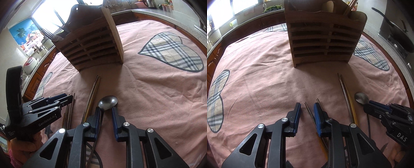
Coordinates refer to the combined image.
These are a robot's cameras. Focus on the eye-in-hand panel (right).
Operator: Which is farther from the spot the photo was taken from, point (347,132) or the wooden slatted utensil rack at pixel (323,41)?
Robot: wooden slatted utensil rack at pixel (323,41)
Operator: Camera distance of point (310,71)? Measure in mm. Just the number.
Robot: 160
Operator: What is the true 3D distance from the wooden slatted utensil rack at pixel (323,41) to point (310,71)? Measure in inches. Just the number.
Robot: 2.6
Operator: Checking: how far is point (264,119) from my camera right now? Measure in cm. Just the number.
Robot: 10.9
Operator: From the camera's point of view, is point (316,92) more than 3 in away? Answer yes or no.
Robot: Yes.
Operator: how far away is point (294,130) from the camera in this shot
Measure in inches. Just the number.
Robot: 2.7
